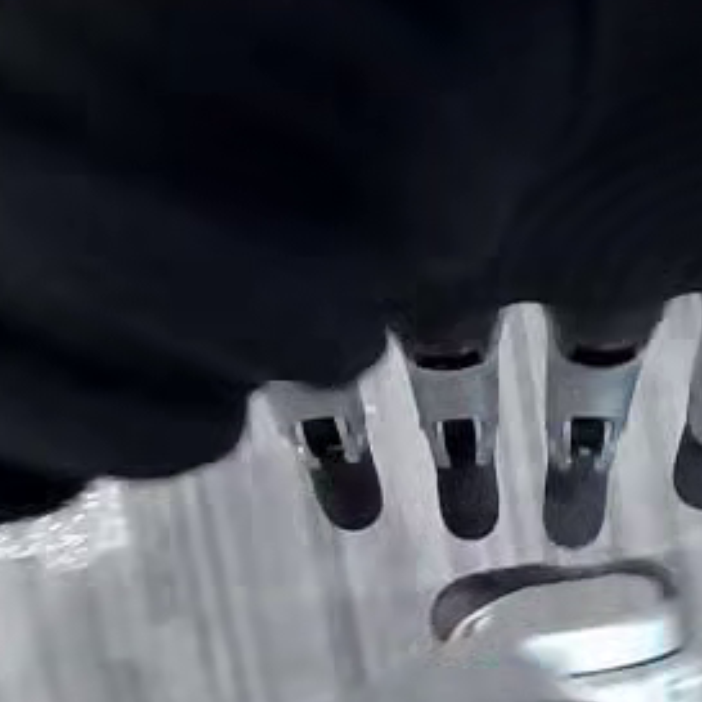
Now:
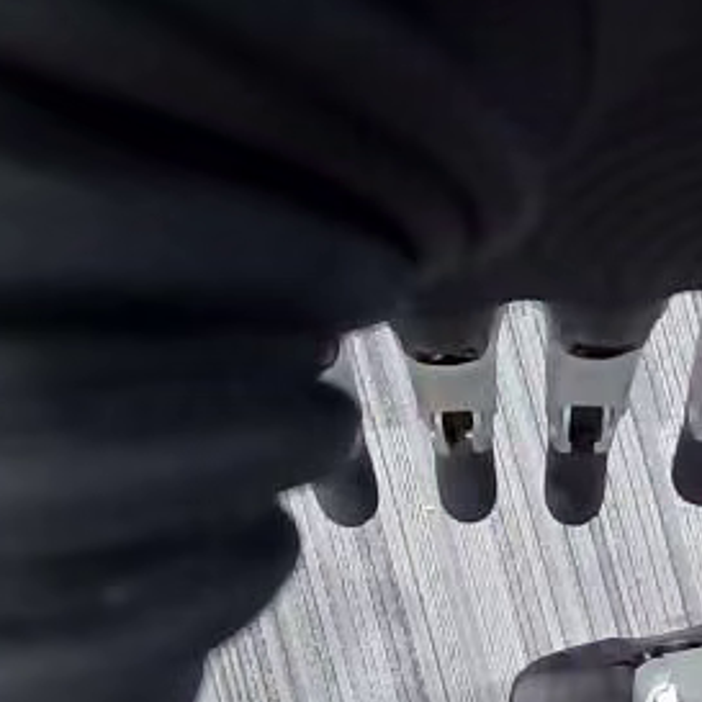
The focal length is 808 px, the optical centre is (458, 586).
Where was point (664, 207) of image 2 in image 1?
on the gripper
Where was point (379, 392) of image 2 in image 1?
hidden
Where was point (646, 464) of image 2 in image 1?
hidden
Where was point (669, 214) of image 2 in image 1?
on the gripper
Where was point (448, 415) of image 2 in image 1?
on the gripper
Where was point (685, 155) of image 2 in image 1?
on the gripper
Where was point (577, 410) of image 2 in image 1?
on the gripper
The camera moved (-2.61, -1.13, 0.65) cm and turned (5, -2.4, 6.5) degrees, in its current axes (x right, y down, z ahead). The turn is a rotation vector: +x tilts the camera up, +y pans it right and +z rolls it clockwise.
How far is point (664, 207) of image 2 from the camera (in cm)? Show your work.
Same point in image 1: it moves with the camera, so can't triangulate
Estimated depth ≈ 7.4 cm
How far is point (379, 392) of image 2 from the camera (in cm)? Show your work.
Same point in image 1: hidden, so can't triangulate
Estimated depth ≈ 63.5 cm
